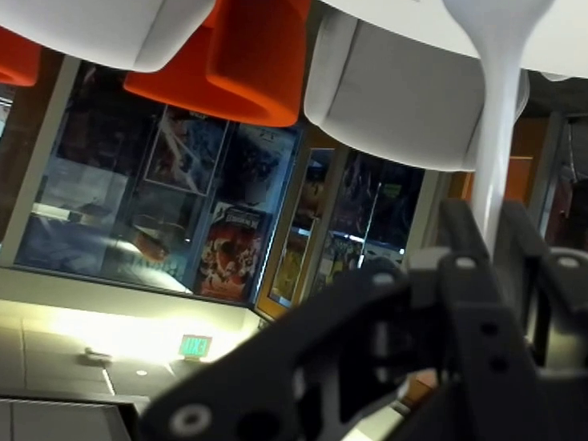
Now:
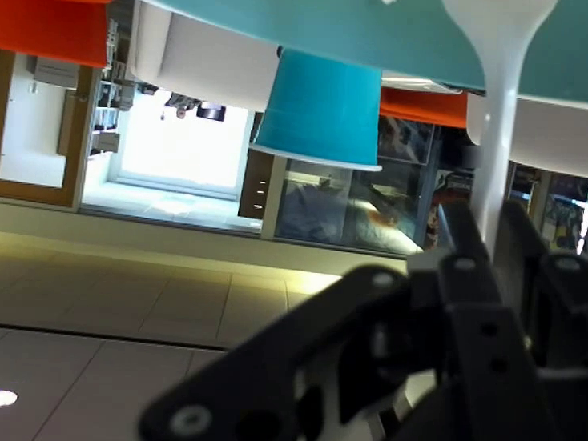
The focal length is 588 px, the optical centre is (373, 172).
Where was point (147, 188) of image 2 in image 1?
out of view
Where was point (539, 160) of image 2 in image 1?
[371, 144]
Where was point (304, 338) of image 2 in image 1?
on the gripper
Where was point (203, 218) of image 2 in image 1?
out of view
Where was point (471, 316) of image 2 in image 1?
on the gripper
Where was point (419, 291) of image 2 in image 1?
on the gripper
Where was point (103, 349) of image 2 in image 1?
out of view
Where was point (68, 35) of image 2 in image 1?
out of view
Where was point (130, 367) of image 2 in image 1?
out of view
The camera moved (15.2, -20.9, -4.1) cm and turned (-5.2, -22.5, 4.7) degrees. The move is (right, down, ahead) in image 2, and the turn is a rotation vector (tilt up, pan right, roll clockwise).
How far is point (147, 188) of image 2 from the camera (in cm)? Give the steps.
Same point in image 1: out of view, so can't triangulate
Estimated depth ≈ 659.1 cm
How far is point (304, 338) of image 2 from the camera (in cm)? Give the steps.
Same point in image 1: it moves with the camera, so can't triangulate
Estimated depth ≈ 10.2 cm
